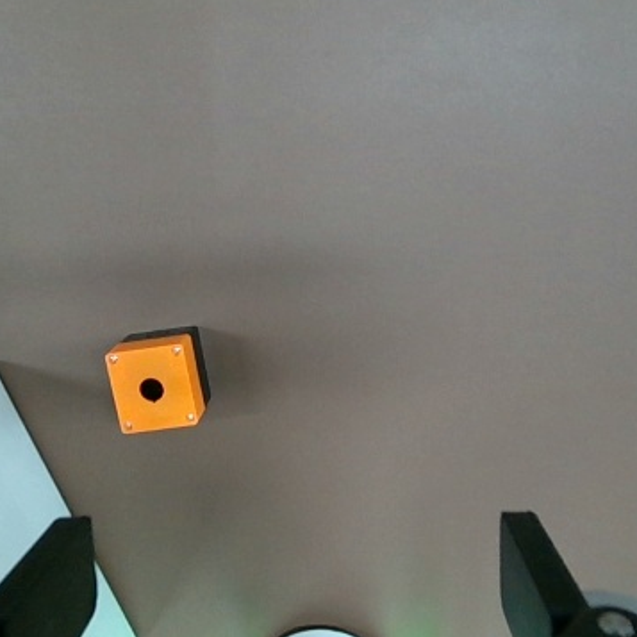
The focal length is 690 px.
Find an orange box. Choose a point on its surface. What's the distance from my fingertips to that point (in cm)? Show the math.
Where the fingertips would meet: pixel (297, 523), depth ≈ 16.4 cm
Orange box: pixel (157, 375), depth ≈ 61.5 cm
Forward = object depth - fingertip depth = 61.5 - 16.4 = 45.1 cm
Right of the fingertips ≈ -15.4 cm
Down from the fingertips ≈ 3.2 cm
Distance = √(forward² + right² + down²) = √(45.1² + (-15.4)² + 3.2²) = 47.8 cm
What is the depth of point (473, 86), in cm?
61.8
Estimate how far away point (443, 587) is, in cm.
72.1
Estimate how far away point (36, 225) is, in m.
0.654
